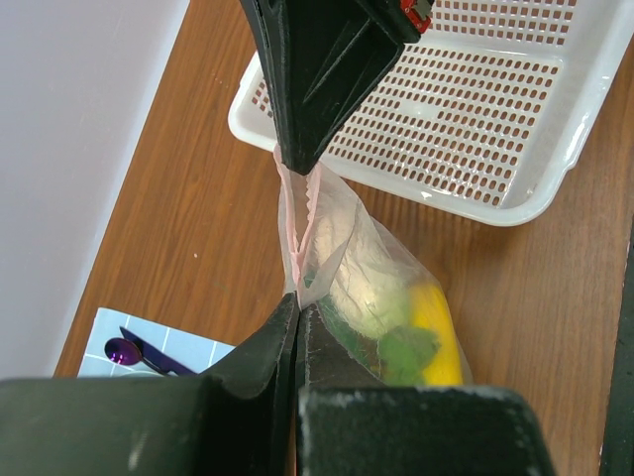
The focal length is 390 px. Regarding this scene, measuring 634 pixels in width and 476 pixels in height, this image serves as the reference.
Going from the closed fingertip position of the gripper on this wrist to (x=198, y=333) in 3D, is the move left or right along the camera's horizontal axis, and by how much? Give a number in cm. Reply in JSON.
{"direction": "left", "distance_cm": 15.8}

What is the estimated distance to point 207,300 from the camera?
1.707ft

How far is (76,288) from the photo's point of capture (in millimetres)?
622

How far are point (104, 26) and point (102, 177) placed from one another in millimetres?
235

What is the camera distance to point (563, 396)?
1.122 ft

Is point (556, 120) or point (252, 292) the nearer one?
point (556, 120)

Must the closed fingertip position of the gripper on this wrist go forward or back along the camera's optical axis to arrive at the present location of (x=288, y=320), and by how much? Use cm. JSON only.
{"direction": "back", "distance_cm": 3.1}

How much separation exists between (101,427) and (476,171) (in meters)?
0.439

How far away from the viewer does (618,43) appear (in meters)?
0.300

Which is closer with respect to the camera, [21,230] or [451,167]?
[451,167]

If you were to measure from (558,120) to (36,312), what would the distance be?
718mm

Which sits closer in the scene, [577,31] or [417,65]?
[577,31]

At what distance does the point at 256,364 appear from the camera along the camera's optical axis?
85 millimetres

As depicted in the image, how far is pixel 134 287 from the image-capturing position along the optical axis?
0.581m

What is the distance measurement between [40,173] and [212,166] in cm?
24.5

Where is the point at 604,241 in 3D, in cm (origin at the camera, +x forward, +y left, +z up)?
(36.0, -26.6, 0.0)

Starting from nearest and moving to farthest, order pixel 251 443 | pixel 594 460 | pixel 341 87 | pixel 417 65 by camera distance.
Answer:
pixel 251 443 → pixel 341 87 → pixel 594 460 → pixel 417 65

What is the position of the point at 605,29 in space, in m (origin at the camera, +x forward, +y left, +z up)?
(0.319, -0.236, 0.177)

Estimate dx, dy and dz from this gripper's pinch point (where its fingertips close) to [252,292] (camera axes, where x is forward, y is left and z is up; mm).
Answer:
(348, 83, -41)

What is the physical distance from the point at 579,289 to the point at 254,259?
36.4cm

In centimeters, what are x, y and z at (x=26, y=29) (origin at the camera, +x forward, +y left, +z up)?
(51.1, 39.7, 28.2)

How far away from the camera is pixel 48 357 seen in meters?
0.601

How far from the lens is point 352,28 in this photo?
0.176m

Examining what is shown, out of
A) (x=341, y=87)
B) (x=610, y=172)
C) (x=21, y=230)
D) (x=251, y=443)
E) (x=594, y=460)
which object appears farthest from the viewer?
(x=21, y=230)

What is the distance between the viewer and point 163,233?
0.585 meters

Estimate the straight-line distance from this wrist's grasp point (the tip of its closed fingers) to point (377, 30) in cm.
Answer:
13.1

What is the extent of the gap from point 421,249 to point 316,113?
0.269 metres
